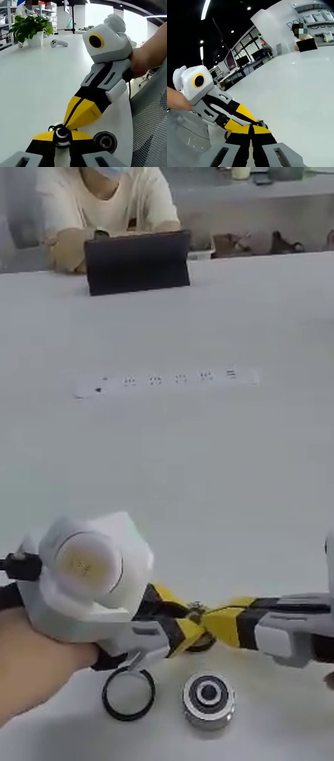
**Question:** How far does the small metal wheel at (x=60, y=132) sit from the surface at (x=43, y=40)?
**Answer:** Close to 102.7 cm.

**Question:** From the viewpoint of this shot, is the small metal wheel at (x=60, y=132) under 20 cm away? True or false?
**Answer:** true

**Question:** How far does the surface at (x=107, y=95) lie from the point of view of this shot?
**Answer:** It's 11.2 cm away.

**Question:** how far between the surface at (x=99, y=137) and the surface at (x=75, y=13)
**Answer:** Around 552.4 cm, point to point.

**Question:** Guess how far the surface at (x=43, y=40) is from the lens.
**Answer:** About 87.1 cm.

**Question:** Please report the distance between the lens and the surface at (x=10, y=92).
**Answer:** 19.0 cm, roughly.

**Question:** How far is the surface at (x=99, y=137) from me, looking through this camera?
**Answer:** It's roughly 11.7 cm from the lens.

